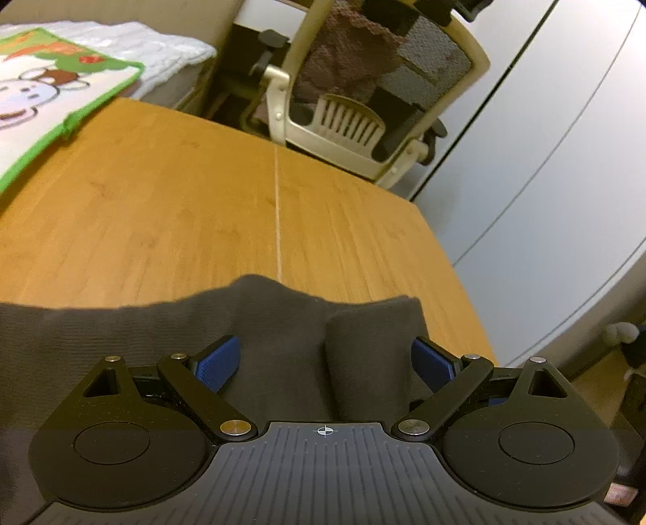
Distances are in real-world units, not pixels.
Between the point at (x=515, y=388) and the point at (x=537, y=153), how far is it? 34.7 in
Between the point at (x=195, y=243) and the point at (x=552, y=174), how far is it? 33.3 in
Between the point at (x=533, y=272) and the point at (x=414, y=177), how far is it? 25.5 in
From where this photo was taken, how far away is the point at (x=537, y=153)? 25.8 in
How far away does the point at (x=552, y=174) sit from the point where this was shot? 23.9 in
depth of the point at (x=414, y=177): 44.7 in
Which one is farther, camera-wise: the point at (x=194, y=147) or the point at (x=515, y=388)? the point at (x=194, y=147)
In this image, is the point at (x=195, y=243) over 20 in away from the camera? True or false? false
